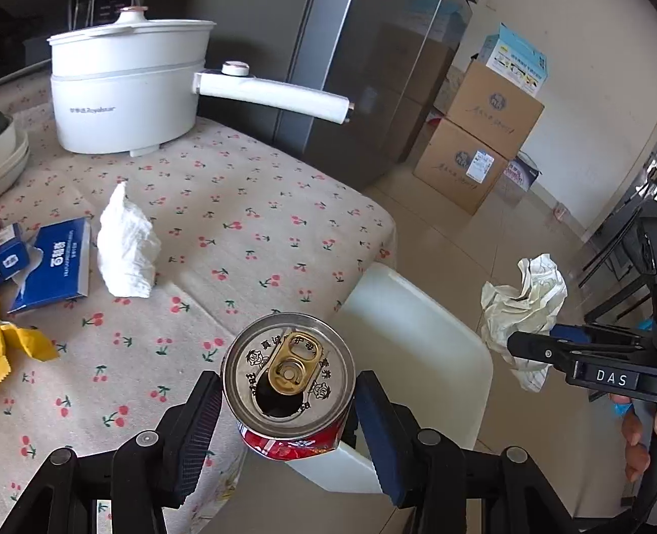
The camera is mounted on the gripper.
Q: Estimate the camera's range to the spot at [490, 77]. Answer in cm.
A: 93.7 cm
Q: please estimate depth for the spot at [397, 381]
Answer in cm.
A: 46.5 cm
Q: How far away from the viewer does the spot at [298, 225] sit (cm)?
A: 30.7 cm
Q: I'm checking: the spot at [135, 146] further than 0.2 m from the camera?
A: yep
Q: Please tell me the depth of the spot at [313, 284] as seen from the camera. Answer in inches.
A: 10.1 in
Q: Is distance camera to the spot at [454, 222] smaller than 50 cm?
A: nope
